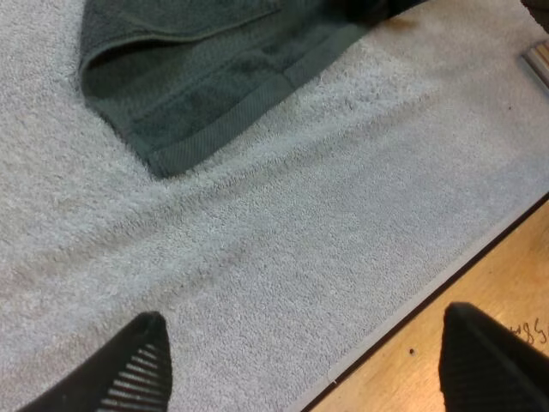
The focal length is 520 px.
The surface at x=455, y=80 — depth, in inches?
I'd say 19.7 inches.
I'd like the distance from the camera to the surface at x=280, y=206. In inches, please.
14.4 inches, roughly.
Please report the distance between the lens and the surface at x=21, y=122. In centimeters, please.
Looks like 31.8 centimeters.
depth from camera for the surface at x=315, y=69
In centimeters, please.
Depth: 43.2 centimeters.
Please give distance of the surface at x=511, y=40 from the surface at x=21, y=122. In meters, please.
They're about 0.490 meters apart.
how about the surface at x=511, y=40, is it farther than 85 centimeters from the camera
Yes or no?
No.
